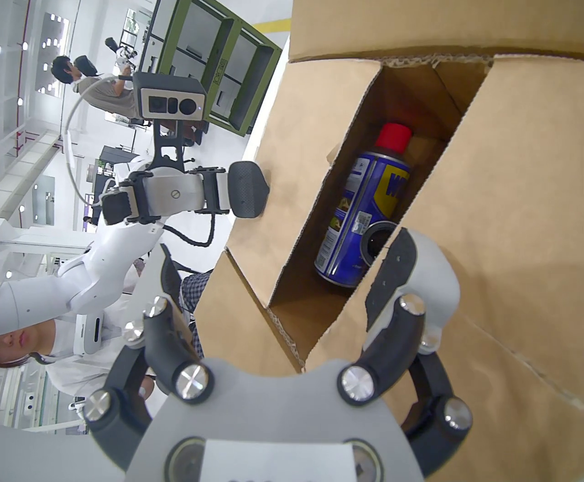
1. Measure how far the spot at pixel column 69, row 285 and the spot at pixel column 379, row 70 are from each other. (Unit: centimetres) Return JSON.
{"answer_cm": 59.0}
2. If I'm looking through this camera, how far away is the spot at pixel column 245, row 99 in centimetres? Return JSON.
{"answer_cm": 151.2}
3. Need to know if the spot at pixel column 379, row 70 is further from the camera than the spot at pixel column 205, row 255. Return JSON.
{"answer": false}
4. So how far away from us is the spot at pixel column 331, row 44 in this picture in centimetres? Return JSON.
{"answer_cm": 16.3}
